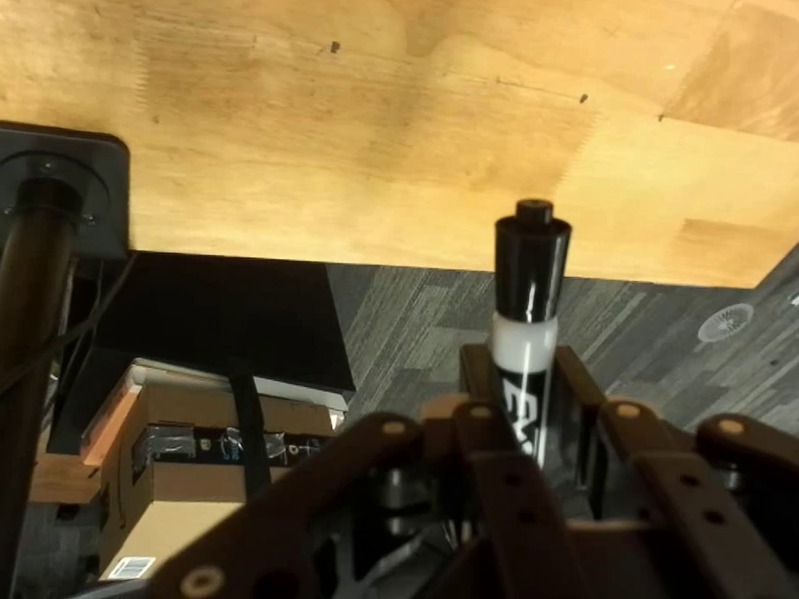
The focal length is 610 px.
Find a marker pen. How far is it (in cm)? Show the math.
Location: (530, 231)
Endpoints: (491, 326), (556, 334)
Size in the image = √((556 − 491)² + (334 − 326)²) = 65 px
True size ≈ 1.6 cm
Distance = focal length × true size ÷ size in the image = 610 × 1.6 ÷ 65 = 15.0 cm
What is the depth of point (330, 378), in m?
1.215
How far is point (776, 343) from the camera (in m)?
2.627
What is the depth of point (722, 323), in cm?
238.7
